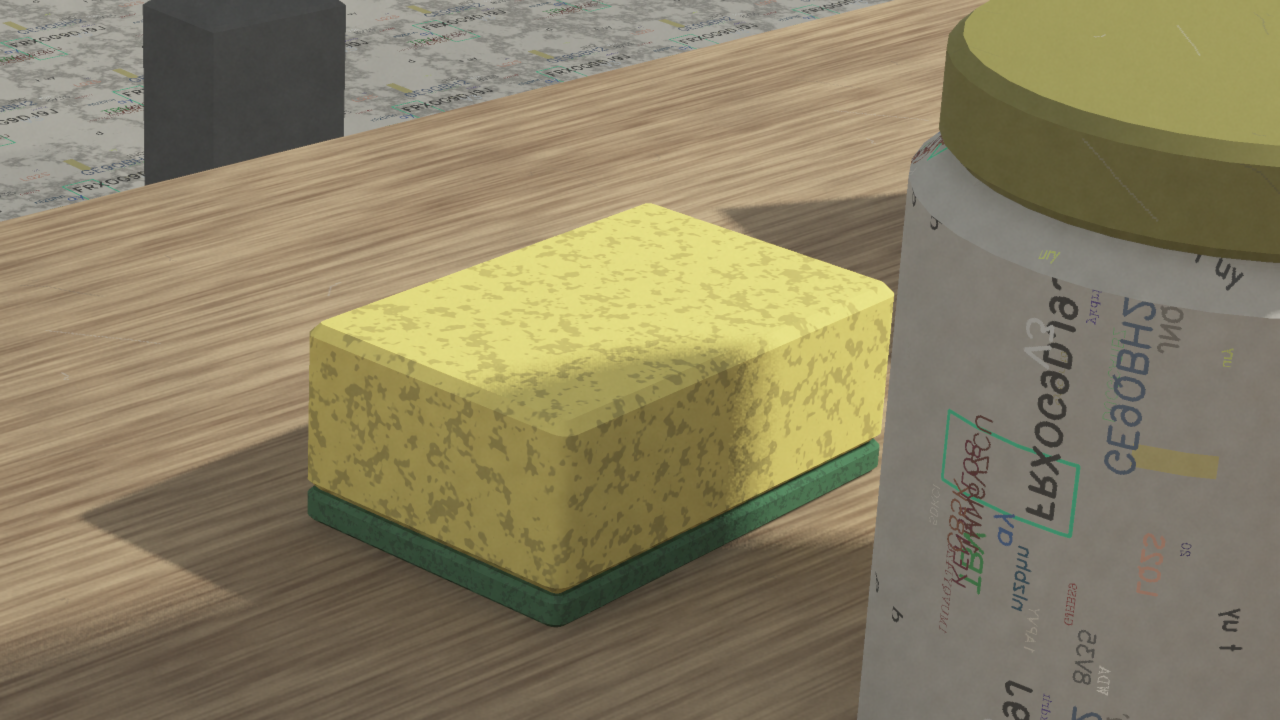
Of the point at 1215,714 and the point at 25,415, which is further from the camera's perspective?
the point at 25,415

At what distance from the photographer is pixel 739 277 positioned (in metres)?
0.574

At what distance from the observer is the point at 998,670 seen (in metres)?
0.399

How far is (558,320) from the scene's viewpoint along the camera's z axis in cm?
55.0

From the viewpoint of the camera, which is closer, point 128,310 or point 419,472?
point 419,472

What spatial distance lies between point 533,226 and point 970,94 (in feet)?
1.050

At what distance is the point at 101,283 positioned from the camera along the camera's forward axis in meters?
0.655

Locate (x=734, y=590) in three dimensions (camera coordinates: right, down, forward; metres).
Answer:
(0.017, 0.041, 0.540)

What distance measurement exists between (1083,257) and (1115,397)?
0.018 meters

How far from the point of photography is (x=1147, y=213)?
0.370 meters

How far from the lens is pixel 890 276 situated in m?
0.685

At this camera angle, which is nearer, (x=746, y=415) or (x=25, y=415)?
(x=746, y=415)

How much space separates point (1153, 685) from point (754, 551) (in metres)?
0.172

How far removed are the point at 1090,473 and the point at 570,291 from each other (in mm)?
195

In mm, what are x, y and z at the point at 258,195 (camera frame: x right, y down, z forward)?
(-89, -38, 710)

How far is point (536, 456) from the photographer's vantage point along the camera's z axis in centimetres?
51.3

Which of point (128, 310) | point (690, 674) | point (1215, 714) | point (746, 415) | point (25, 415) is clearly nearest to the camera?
point (1215, 714)

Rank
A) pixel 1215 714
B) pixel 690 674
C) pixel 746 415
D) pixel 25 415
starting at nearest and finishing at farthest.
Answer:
pixel 1215 714 → pixel 690 674 → pixel 746 415 → pixel 25 415

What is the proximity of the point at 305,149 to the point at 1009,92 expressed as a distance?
0.382 m

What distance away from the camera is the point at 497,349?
53.6cm

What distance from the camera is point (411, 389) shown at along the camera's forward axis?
0.529 metres

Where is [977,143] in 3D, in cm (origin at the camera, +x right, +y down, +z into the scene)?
(4.3, -2.7, 38.8)

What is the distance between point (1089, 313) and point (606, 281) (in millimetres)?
203
